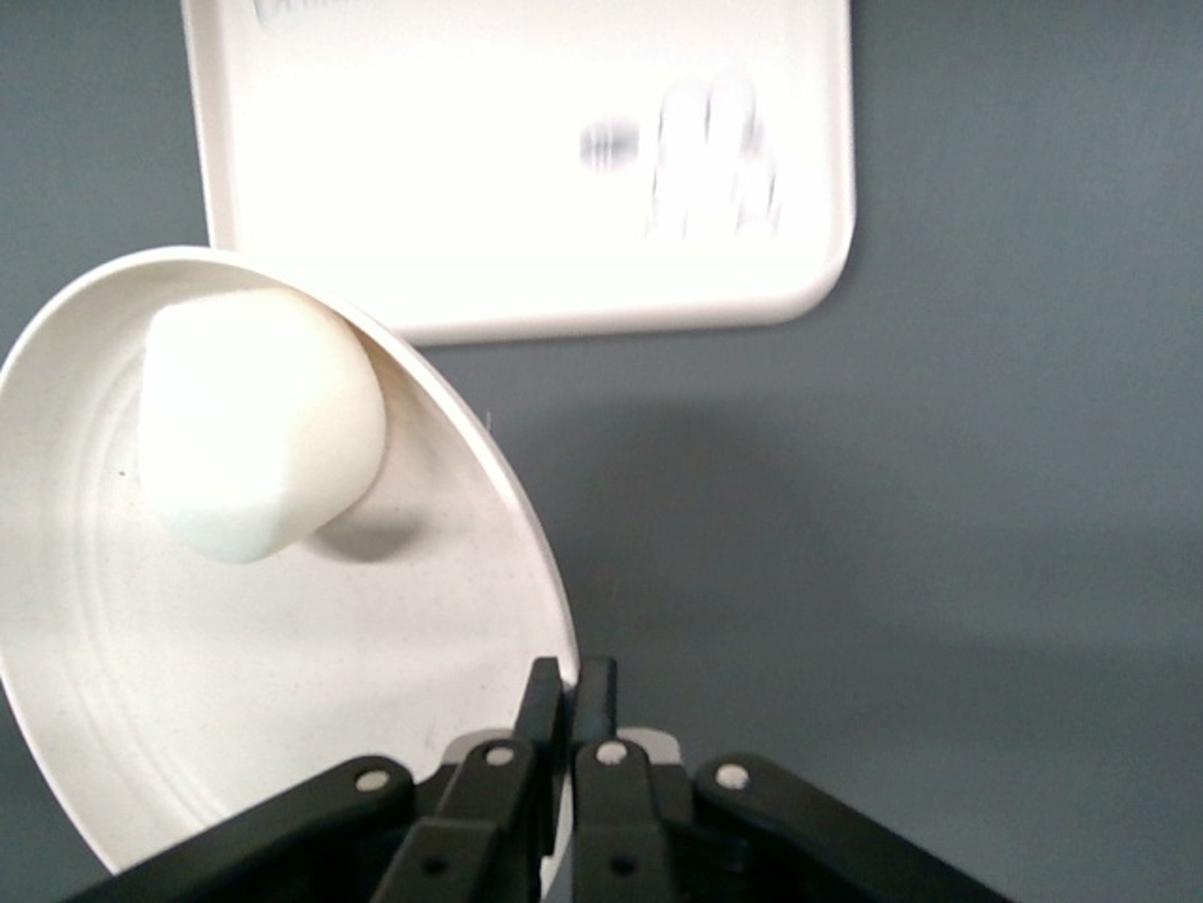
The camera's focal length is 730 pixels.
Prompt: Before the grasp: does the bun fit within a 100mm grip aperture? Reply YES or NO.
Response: YES.

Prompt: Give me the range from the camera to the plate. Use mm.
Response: Around 218mm.

